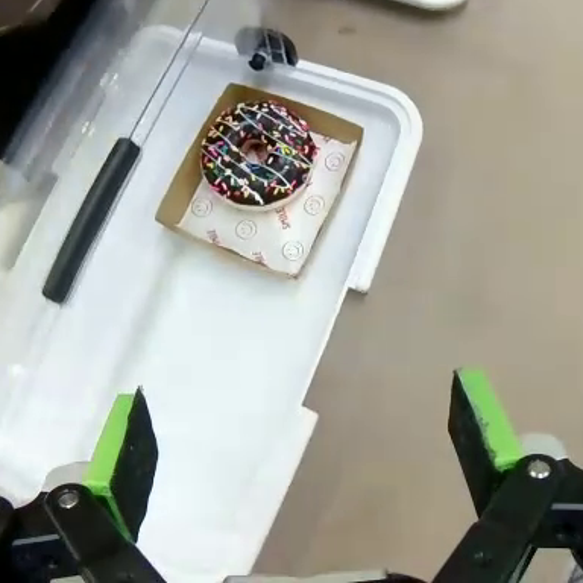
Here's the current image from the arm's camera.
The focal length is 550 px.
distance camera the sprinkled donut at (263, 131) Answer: 44.4 centimeters
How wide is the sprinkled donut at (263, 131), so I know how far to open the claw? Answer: 9.2 centimeters
